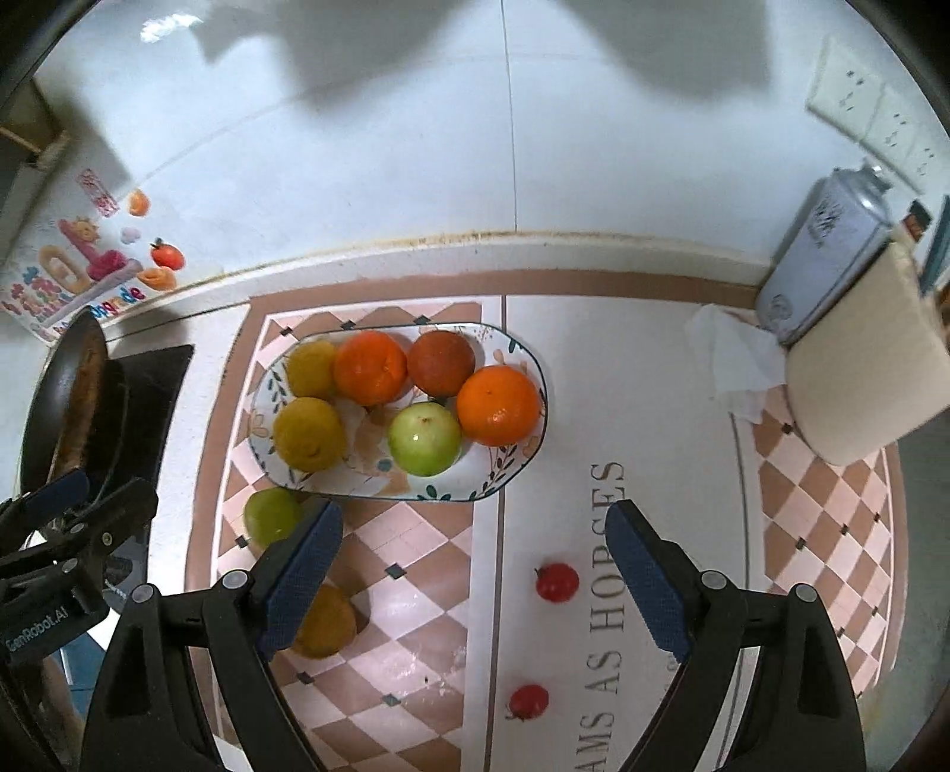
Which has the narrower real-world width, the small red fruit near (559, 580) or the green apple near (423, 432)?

small red fruit

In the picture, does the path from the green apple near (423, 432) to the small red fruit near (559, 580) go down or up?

down

